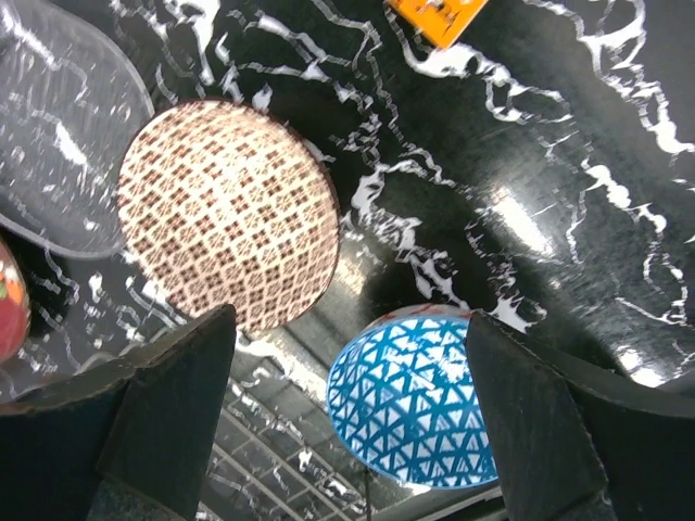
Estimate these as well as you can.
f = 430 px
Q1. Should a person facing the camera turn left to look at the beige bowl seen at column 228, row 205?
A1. No

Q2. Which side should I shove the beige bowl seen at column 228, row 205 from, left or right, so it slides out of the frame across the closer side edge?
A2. Right

